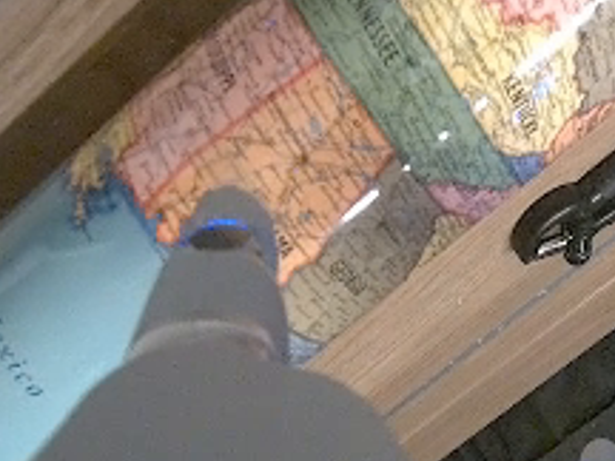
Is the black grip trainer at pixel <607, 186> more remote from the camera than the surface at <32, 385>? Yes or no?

Yes

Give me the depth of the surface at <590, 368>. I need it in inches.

Around 33.0 in.

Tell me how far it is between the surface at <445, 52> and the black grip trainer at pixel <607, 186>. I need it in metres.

Around 0.300 m, point to point.

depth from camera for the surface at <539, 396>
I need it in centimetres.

Roughly 86.7 cm from the viewpoint.

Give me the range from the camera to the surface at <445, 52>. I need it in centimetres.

It's about 19.2 cm away.

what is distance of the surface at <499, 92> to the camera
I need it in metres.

The surface at <499, 92> sits about 0.194 m away.

